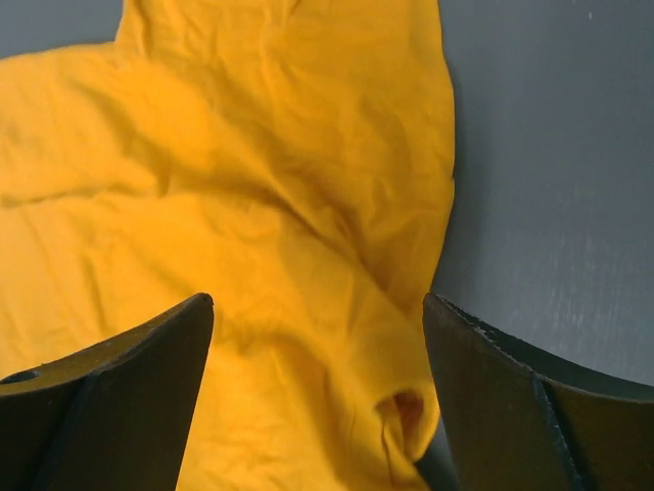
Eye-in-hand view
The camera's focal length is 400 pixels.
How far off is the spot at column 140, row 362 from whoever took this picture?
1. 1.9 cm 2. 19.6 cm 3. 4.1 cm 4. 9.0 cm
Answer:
4
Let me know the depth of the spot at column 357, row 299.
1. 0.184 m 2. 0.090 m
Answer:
1
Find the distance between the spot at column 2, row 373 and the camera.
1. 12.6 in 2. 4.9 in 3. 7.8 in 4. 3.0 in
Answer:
1
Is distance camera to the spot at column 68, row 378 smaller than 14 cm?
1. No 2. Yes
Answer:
2
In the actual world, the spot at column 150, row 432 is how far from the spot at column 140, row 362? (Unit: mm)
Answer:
19 mm.
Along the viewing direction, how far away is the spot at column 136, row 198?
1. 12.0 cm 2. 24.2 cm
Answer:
2
